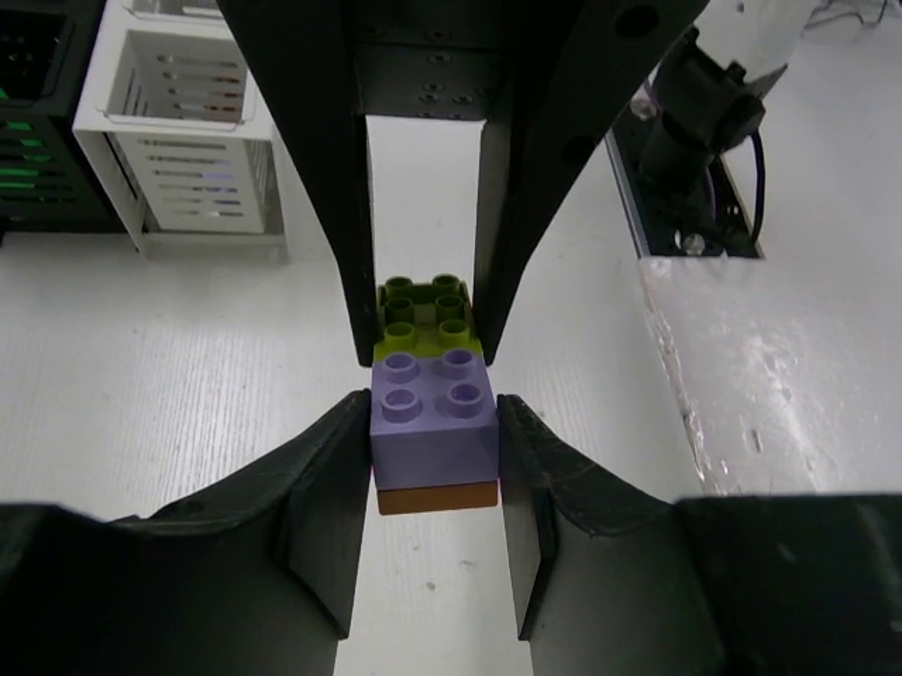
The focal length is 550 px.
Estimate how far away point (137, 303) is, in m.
0.403
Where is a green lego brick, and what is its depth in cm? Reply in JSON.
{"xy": [424, 317], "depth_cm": 17.7}
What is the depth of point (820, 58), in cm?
68.6
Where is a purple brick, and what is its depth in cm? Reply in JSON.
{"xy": [433, 421], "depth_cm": 13.4}
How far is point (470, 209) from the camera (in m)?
0.494
